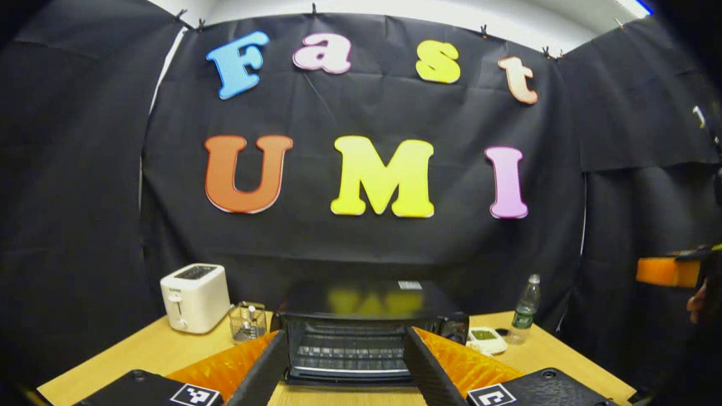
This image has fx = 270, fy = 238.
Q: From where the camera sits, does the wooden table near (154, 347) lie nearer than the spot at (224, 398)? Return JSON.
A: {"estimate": false}
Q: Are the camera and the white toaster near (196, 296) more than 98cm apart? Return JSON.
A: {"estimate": false}
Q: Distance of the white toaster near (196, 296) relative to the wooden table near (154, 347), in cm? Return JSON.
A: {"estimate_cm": 18.4}
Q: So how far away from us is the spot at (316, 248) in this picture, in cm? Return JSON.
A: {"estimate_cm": 77.6}
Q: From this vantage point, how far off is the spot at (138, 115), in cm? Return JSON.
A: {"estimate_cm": 64.7}
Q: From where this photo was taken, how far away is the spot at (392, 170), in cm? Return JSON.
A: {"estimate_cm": 82.6}
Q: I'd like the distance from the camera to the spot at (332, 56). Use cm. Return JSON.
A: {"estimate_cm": 87.2}
